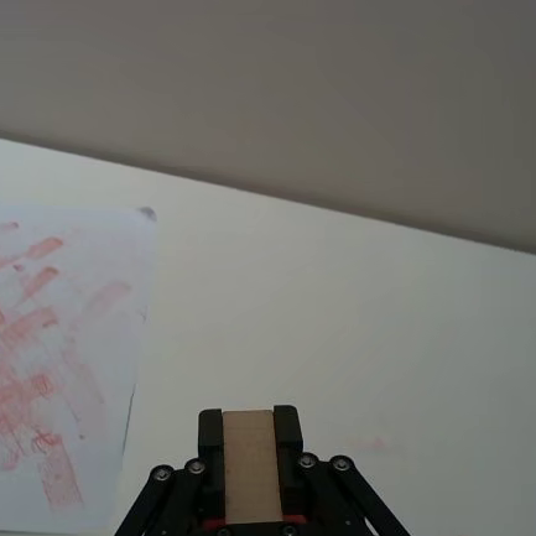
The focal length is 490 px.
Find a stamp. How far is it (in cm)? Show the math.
Position in the image: (251, 466)
Endpoints: (225, 467), (277, 465)
Span in the image = sqrt((277 - 225)**2 + (467 - 465)**2) = 52 px
Actual span ~ 1.6 cm
Distance from the camera = focal length * actual span / span in the image = 490 * 1.6 / 52 = 15.1 cm
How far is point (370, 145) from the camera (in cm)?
33.2
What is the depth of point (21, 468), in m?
0.202
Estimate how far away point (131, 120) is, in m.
0.346
